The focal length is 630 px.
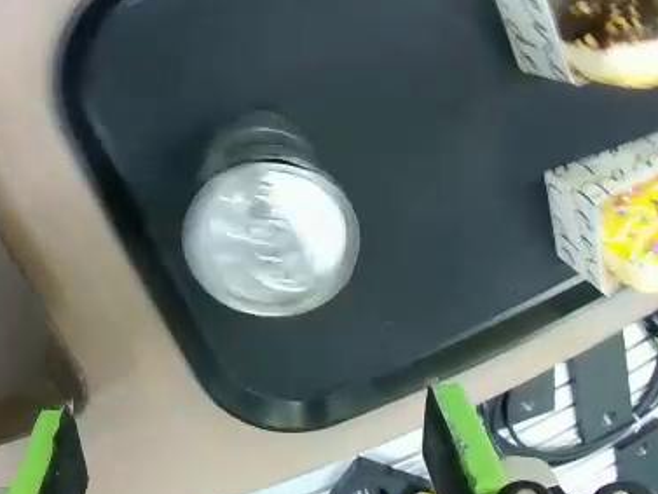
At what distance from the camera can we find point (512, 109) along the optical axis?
318 mm

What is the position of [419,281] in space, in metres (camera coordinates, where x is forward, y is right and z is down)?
(0.345, 0.050, 0.019)

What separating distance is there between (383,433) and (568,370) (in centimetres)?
28.0

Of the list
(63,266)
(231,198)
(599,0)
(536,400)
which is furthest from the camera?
(536,400)

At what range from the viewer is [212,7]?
0.906 ft

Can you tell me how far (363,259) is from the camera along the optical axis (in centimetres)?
33.4

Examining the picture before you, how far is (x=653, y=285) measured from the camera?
0.909 feet

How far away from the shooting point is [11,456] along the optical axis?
349mm

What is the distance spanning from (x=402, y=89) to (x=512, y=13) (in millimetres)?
67

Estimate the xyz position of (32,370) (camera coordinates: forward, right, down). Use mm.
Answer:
(329, -167, 73)

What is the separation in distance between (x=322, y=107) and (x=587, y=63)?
12.7 centimetres

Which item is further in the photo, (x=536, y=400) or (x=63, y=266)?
(x=536, y=400)

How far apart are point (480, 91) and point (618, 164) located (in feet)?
0.285

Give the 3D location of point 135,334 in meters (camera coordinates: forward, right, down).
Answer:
(0.330, -0.104, 0.048)

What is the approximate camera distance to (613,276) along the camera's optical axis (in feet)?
0.988

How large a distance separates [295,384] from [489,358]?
4.46 inches

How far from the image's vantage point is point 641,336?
0.584 metres

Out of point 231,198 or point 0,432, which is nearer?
point 231,198

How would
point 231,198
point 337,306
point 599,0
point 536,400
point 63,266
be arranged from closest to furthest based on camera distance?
1. point 231,198
2. point 599,0
3. point 63,266
4. point 337,306
5. point 536,400

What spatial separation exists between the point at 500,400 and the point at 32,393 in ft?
1.307

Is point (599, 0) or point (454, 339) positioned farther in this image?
point (454, 339)

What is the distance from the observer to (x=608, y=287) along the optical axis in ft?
0.997

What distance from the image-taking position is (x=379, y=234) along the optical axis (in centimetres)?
33.1
